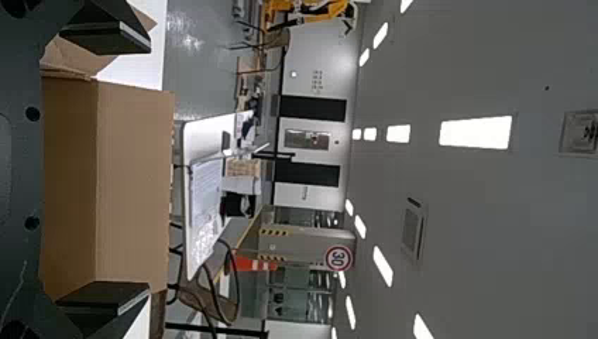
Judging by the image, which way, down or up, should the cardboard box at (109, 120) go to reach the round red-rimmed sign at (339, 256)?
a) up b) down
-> b
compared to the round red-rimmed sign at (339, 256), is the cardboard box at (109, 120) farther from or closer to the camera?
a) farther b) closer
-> b
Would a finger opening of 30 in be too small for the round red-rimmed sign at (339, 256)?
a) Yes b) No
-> b
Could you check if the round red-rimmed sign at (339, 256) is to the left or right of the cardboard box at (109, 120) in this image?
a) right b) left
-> a
